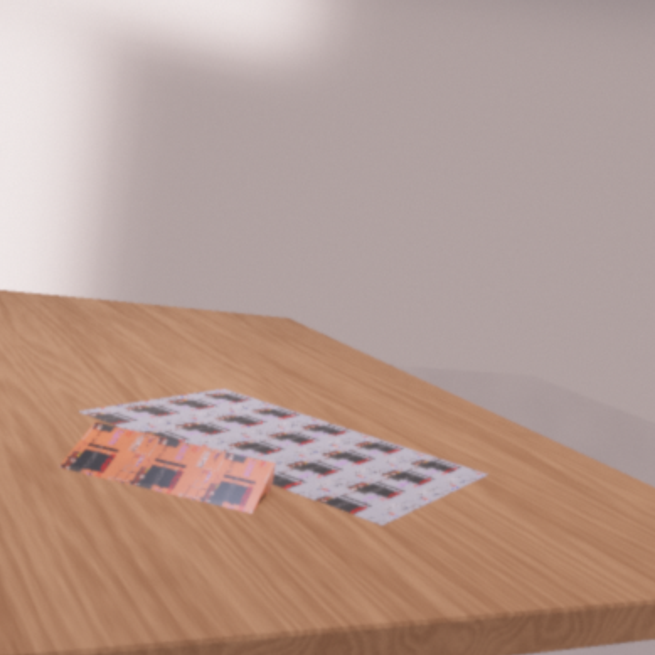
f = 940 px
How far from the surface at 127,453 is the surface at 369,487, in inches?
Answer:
7.5
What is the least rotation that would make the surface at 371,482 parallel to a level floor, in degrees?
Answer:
0
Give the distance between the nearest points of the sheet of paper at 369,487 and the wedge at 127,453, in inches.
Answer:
0.5
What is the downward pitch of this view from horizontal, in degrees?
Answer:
8
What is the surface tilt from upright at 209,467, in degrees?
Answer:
70
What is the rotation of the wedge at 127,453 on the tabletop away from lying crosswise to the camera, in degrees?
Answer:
10
